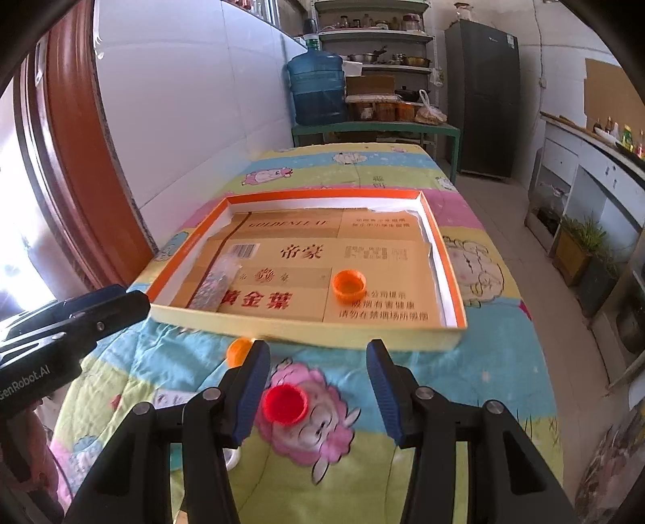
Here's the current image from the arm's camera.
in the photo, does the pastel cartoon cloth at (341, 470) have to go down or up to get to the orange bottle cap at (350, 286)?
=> up
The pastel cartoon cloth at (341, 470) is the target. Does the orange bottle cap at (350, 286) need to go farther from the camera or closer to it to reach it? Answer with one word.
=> closer
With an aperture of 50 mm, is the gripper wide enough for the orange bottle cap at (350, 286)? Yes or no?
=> yes
